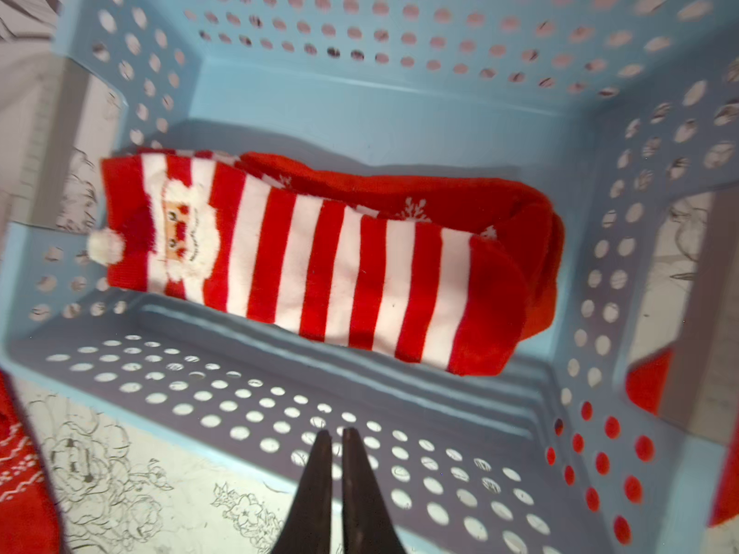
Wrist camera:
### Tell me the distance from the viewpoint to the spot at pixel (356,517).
The depth is 6.4 centimeters.

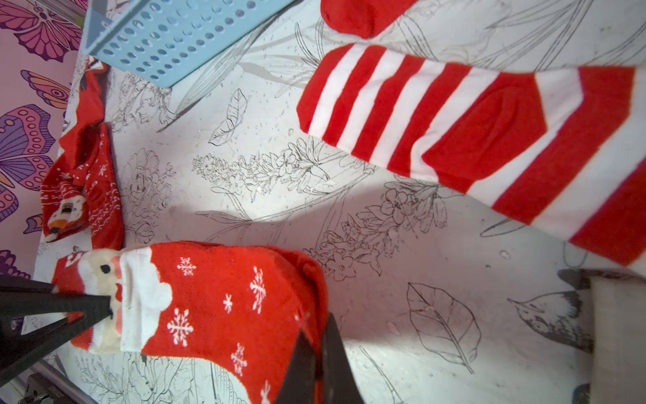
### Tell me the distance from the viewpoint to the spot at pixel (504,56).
The depth is 13.8 centimeters.

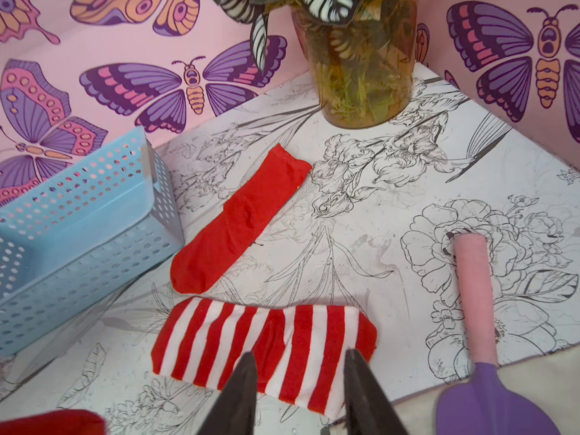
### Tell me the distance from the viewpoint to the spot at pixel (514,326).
The depth is 22.1 centimeters.

